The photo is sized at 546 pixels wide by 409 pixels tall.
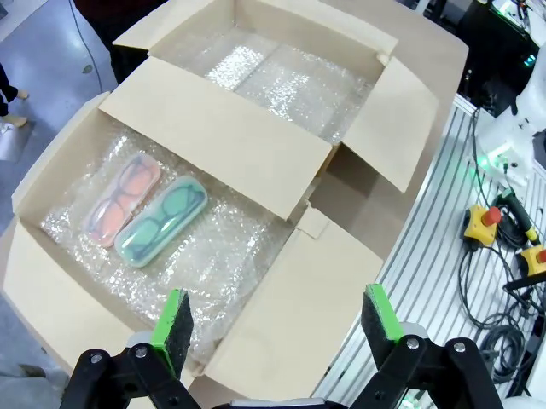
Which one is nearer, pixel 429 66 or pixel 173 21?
pixel 173 21

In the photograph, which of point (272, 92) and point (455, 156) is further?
point (455, 156)

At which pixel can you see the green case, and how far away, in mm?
(163, 220), 432 mm

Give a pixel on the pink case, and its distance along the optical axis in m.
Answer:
(124,200), 0.462 m

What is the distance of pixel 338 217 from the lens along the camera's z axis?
48.4 cm

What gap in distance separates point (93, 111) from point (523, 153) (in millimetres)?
1000

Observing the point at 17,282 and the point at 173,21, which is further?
the point at 173,21

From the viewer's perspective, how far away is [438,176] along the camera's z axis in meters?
0.704

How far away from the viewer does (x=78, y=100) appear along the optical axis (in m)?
1.531

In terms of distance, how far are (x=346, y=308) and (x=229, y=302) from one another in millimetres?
167

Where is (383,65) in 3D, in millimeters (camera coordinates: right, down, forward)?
(207, -269, 510)

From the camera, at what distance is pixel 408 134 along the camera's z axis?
17.65 inches

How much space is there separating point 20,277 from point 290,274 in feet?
1.301

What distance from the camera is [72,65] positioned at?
1.645m

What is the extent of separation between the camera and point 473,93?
5.760 ft

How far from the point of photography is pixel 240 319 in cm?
32.3

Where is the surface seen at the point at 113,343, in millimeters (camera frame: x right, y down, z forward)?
(-193, 163, 315)

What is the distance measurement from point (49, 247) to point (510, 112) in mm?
1033

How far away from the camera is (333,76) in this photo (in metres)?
0.574
